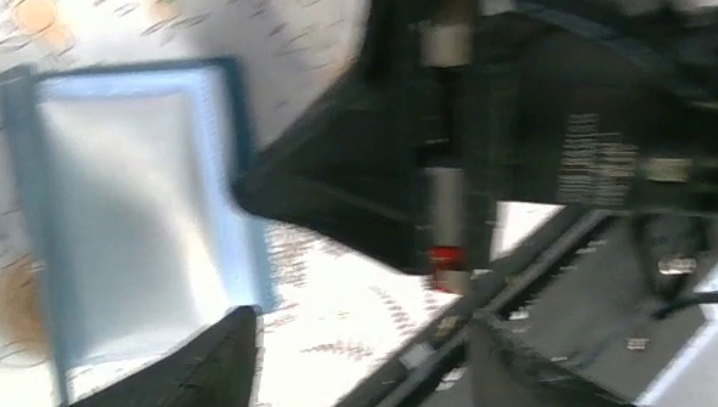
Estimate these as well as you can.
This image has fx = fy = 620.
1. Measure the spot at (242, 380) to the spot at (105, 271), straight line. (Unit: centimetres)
About 14 cm, straight-line.
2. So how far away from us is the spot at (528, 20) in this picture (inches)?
About 6 in from the camera.
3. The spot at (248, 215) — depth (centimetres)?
Around 23 cm.
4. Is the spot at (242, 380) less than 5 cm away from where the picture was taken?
Nope
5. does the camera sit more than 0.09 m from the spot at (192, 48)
Yep
